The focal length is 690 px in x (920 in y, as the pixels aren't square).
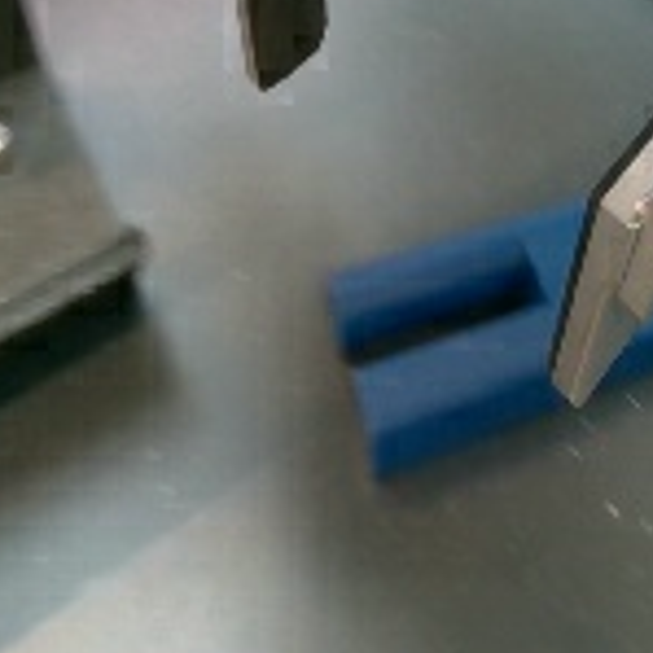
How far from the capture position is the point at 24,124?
0.206m

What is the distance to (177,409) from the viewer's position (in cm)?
16.9

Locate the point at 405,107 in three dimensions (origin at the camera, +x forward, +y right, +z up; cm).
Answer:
(21.7, 2.5, 5.3)

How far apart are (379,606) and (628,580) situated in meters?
0.055

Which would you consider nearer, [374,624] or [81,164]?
[374,624]

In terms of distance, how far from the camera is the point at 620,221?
9.5 centimetres

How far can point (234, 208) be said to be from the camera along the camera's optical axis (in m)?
0.199

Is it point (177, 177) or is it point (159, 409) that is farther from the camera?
point (177, 177)

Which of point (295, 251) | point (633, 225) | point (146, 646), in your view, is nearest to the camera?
point (633, 225)

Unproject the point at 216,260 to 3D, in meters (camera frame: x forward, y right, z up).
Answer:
(0.190, -0.030, 0.014)

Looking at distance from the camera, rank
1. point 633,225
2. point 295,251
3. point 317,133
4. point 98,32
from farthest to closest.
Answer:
1. point 98,32
2. point 317,133
3. point 295,251
4. point 633,225

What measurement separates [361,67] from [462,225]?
61mm

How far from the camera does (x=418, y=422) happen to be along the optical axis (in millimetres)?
149

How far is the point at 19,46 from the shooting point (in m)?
0.213

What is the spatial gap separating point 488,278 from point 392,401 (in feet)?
0.130

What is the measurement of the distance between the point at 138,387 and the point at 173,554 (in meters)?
0.035

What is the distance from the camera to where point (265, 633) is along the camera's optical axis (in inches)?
5.64

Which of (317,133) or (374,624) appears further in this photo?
(317,133)

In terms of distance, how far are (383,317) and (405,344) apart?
0.43 inches

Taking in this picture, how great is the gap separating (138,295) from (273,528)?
0.208ft

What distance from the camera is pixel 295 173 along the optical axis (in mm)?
205

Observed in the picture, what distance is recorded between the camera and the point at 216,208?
19.9 centimetres

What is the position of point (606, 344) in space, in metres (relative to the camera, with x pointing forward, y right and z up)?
(0.114, 0.048, -0.002)
